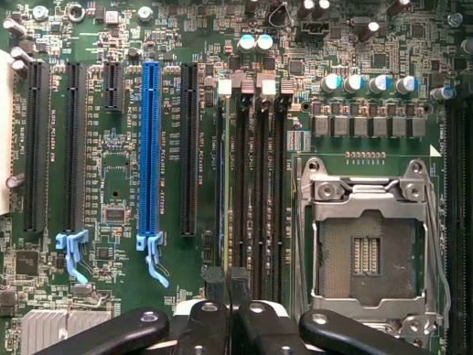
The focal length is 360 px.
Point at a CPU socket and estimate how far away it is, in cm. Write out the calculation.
Pixel: (365, 251)
Endpoints: (294, 250), (439, 252)
Size in pixels = √((439 − 294)² + (252 − 250)²) = 145 px
True size ≈ 7.6 cm
Depth = focal length × true size ÷ size in pixels = 360 × 7.6 ÷ 145 = 18.9 cm
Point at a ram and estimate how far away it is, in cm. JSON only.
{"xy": [227, 182], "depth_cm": 18.9}
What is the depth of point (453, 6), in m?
0.20
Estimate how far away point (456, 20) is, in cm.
19.6
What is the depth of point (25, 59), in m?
0.19
